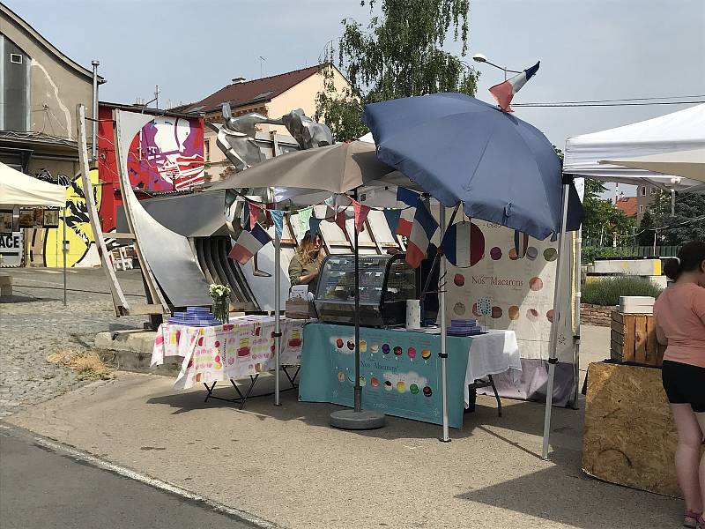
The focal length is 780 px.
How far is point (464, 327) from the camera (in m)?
7.320
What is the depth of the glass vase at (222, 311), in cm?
819.5
